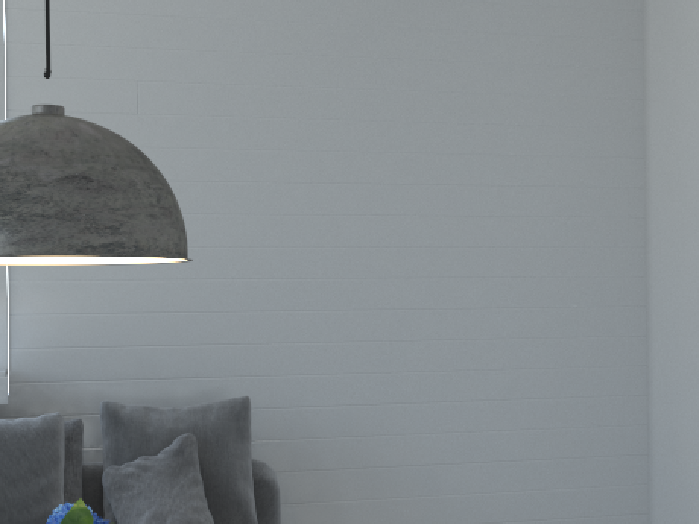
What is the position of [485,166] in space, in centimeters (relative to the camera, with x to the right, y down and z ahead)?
(66, -46, 648)

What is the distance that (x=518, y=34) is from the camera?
655cm

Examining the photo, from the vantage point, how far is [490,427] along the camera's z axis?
21.1 ft

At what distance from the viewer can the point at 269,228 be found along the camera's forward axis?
623cm

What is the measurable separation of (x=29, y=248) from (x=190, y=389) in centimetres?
355

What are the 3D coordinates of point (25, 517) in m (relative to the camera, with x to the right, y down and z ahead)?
(-1.25, 0.99, 5.25)

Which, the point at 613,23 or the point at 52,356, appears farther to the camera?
the point at 613,23

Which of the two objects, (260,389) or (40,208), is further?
(260,389)

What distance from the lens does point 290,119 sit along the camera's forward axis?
6.27 metres

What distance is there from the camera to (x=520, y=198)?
6522 millimetres

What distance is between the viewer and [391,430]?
633 centimetres

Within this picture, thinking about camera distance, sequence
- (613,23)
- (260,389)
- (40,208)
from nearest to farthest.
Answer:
(40,208)
(260,389)
(613,23)

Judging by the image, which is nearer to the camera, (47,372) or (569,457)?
(47,372)

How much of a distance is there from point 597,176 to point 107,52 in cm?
242

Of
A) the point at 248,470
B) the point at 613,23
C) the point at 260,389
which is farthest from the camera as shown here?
the point at 613,23

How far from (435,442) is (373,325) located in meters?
0.64

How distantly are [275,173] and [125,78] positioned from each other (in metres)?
0.79

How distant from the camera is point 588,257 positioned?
21.6 feet

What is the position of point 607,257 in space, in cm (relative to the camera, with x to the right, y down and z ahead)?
(128, -2, 662)

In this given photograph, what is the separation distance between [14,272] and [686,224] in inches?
120

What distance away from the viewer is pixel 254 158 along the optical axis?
6.22m

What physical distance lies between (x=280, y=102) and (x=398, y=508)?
1975 millimetres

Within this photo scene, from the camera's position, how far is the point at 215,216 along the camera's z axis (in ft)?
20.2
